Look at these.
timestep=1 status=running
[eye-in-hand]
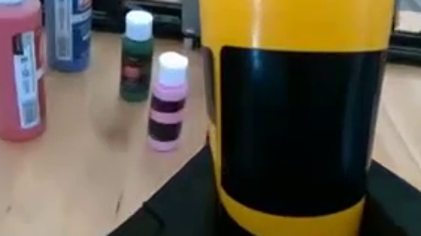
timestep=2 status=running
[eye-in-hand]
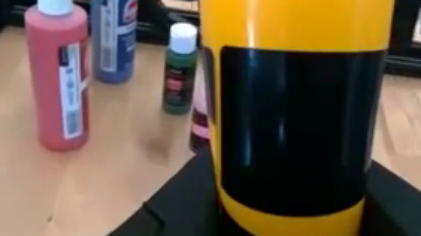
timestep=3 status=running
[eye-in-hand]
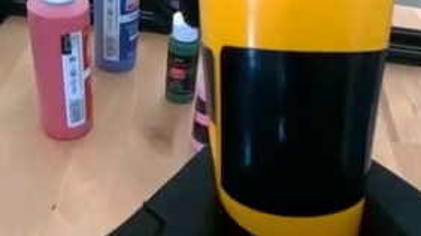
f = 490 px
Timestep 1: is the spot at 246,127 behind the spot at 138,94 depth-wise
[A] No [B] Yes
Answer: A
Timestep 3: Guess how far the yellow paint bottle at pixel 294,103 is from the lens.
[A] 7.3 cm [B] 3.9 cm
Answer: A
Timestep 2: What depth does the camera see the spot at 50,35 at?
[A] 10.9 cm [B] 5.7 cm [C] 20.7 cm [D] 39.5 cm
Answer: D
